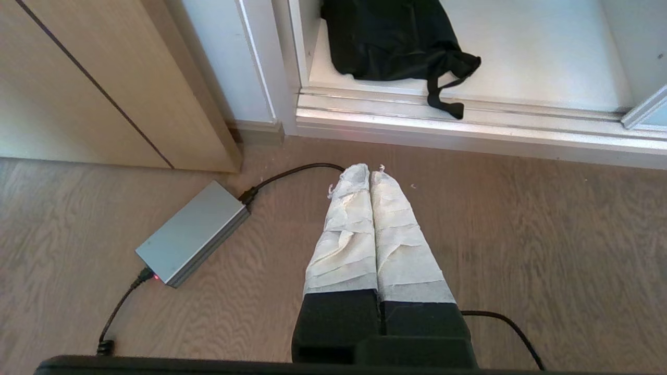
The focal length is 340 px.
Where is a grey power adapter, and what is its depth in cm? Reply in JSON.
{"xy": [179, 246], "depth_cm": 69.2}
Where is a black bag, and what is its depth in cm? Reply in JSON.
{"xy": [392, 38], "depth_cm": 81.0}
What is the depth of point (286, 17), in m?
0.637
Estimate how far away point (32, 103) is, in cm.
59.7
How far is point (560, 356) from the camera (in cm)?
64.7
